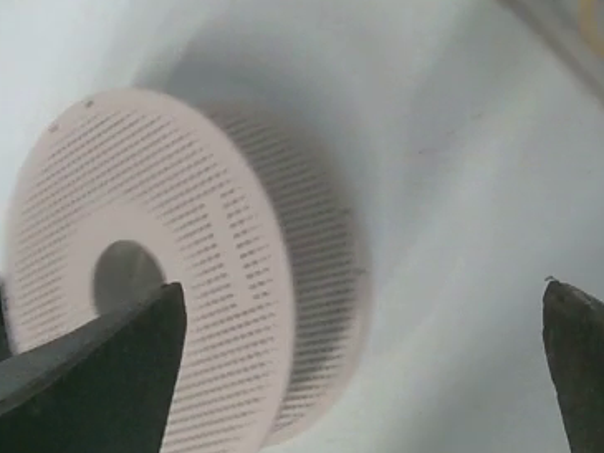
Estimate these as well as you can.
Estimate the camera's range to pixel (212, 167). 28.8cm
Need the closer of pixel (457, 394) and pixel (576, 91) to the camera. pixel (576, 91)
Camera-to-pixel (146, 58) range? 39.8cm
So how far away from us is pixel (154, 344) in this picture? 13.2cm
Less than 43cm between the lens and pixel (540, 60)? yep
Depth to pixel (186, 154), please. 29.6cm
